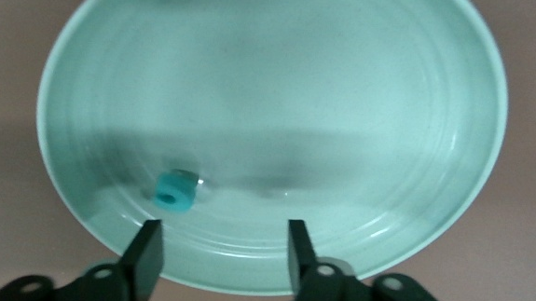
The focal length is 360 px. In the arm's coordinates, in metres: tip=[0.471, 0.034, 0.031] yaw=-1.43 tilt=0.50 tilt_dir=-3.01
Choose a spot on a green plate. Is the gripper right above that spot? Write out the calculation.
Green plate: pixel (337, 59)
Spot straight below the gripper: (227, 180)
Offset right in the picture ≈ 0.050 m
Offset up in the picture ≈ 0.070 m
Picture right, in the arm's axes = (cos(yaw), sin(yaw)) = (cos(-1.43), sin(-1.43)) = (0.140, -0.990)
Picture up, in the arm's axes = (-sin(yaw), cos(yaw)) = (0.990, 0.140)
Move = offset right × picture right + offset up × picture up = 0.050 × (0.140, -0.990) + 0.070 × (0.990, 0.140) = (0.076, -0.040) m
Goal = tip + move = (0.471, 0.034) + (0.076, -0.040) = (0.547, -0.006) m
Distance to move = √(0.076² + (-0.040)²) = 0.086 m
Lined up (within 0.02 m)? 0.086 ≥ 0.02, so no
